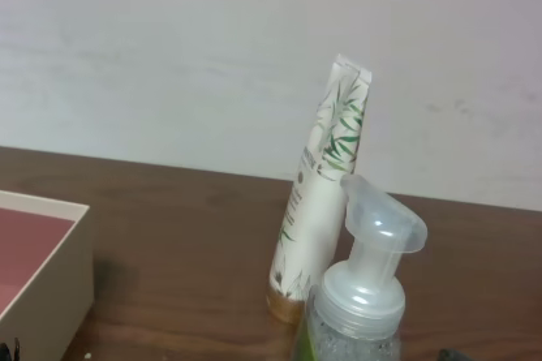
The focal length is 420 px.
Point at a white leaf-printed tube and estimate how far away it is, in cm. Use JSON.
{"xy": [306, 243], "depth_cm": 31.8}
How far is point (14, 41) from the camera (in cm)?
52.7
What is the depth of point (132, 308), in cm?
35.4
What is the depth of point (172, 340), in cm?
32.8
